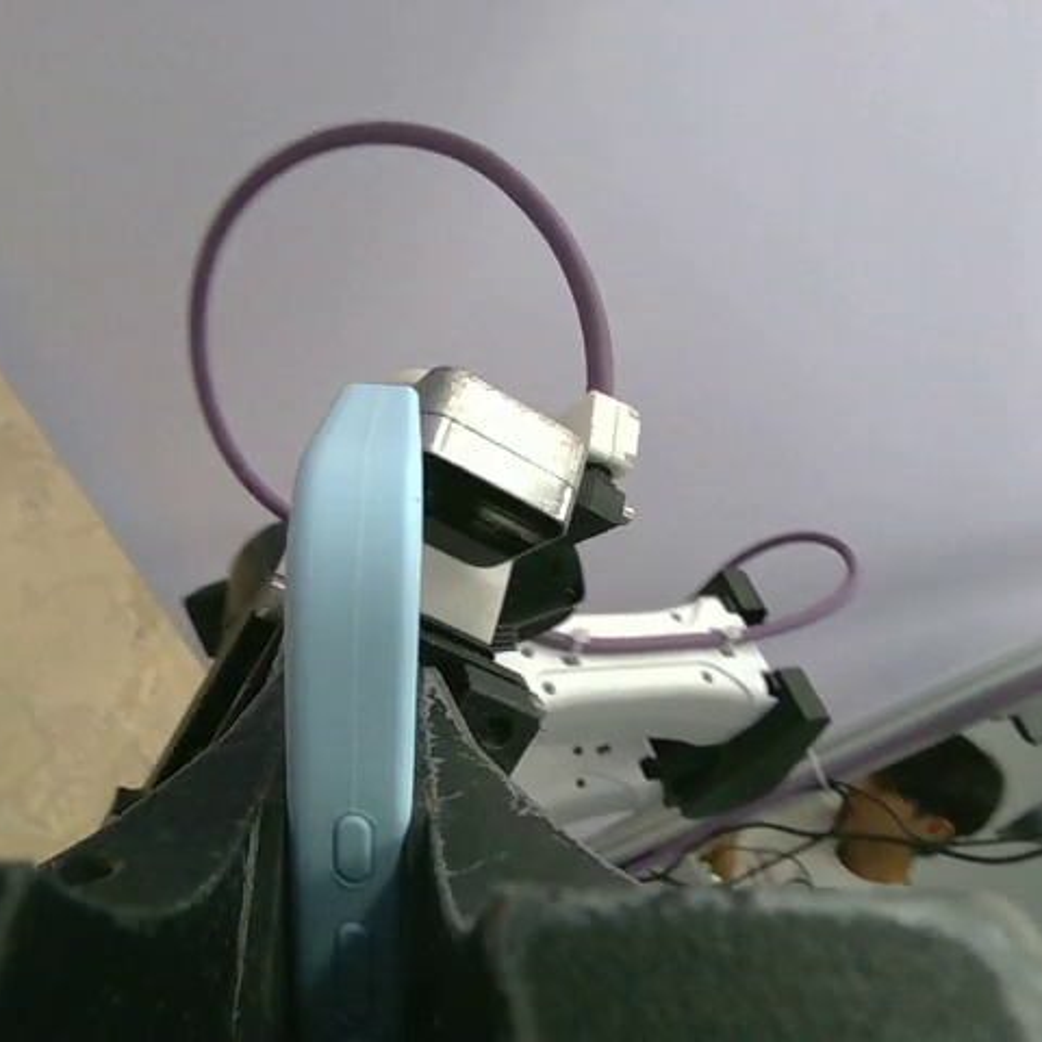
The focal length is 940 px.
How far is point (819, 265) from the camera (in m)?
0.72
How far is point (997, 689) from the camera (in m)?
0.76
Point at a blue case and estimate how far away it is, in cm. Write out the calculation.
Pixel: (357, 504)
Opposite edges: (288, 711), (416, 714)
Span in pixels = √((416 − 288)² + (714 − 711)²) = 128 px
Physical span ≈ 1.2 cm
Depth = focal length × physical span ÷ span in pixels = 940 × 1.2 ÷ 128 = 8.8 cm
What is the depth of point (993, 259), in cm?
70.4
